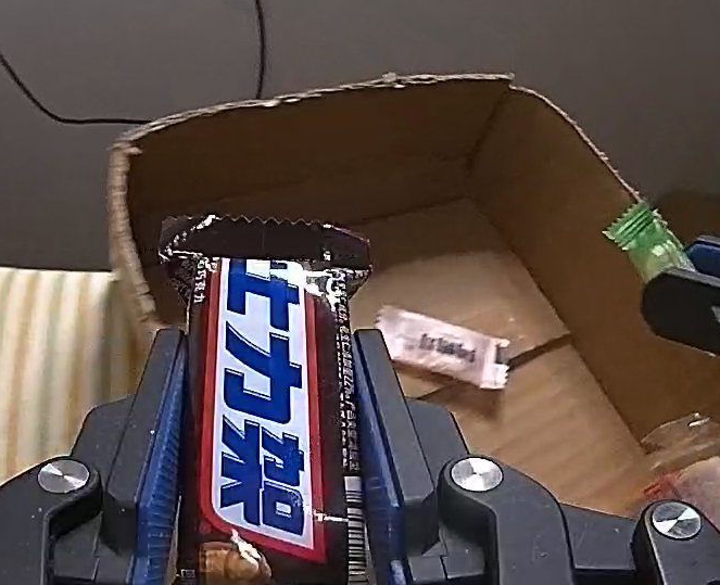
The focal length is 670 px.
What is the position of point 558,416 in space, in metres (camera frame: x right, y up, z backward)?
(0.074, -0.047, -0.238)

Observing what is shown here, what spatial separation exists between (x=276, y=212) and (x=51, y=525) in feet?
0.58

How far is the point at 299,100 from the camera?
209mm

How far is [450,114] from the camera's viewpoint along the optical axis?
0.825 feet

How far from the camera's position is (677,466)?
188 millimetres

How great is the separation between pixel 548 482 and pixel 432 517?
0.15 metres

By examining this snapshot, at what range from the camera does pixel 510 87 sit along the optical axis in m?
0.25

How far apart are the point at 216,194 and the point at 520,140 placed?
0.13m

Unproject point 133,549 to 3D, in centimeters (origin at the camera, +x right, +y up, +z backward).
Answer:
(-2.6, -3.2, -7.3)

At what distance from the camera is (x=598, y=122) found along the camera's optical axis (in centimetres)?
66.3

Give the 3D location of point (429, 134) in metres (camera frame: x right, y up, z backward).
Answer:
(0.028, 0.061, -0.256)

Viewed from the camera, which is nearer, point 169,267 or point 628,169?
point 169,267

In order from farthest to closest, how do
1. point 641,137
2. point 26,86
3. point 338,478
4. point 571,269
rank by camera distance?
point 641,137, point 26,86, point 571,269, point 338,478

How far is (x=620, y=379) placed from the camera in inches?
9.69

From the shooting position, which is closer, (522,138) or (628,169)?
(522,138)

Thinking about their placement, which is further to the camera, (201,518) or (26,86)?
(26,86)

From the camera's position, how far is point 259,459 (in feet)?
0.31

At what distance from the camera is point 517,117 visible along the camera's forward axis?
25.8cm

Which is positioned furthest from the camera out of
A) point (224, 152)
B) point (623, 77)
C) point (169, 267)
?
point (623, 77)

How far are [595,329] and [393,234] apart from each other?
0.09m

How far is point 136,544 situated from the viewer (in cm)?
7.3

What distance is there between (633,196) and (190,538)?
20.0 centimetres

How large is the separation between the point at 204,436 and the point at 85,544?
0.090ft
